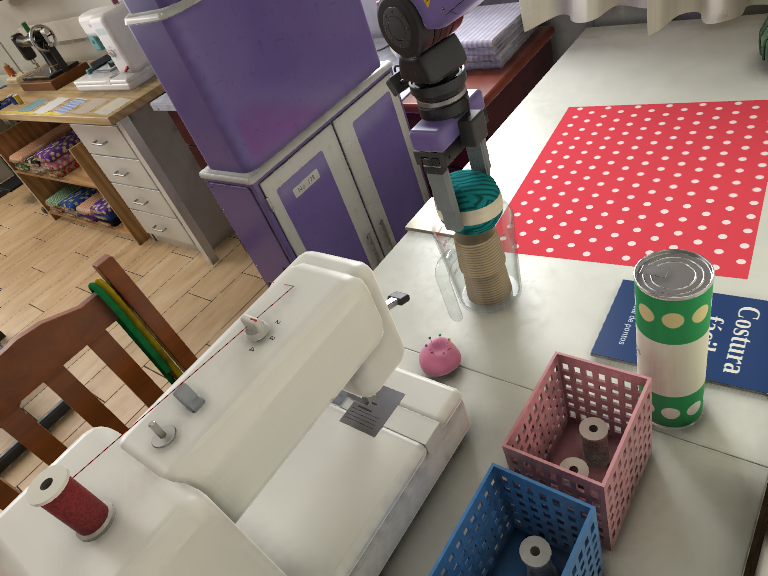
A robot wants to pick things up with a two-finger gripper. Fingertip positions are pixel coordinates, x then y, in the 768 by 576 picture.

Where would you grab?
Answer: [[44, 538], [102, 475]]

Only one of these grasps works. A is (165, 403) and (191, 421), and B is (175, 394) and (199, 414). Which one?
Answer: B

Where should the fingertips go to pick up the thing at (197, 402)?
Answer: [[179, 427], [198, 377]]

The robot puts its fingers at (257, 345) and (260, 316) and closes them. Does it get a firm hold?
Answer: Yes

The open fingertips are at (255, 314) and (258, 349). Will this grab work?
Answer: Yes

